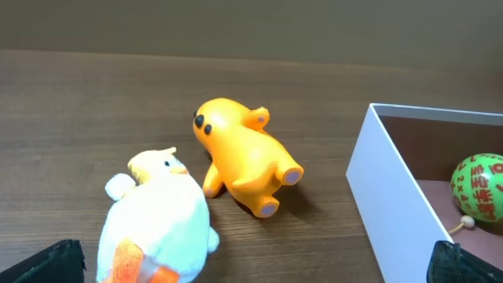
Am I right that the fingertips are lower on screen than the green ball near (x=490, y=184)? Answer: Yes.
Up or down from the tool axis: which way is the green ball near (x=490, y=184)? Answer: In the gripper's own frame, the vertical direction toward the green ball near (x=490, y=184) is down.
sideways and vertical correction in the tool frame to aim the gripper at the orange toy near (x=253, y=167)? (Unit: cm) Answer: Shift 0.4 cm to the left and 9.0 cm down.
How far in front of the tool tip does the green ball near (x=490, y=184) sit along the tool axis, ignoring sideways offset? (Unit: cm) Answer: Close to 19.8 cm.
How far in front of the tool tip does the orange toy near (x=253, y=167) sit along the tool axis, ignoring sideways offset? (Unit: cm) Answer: Close to 19.1 cm.
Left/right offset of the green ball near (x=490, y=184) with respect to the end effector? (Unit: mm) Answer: Approximately 211 mm to the right.
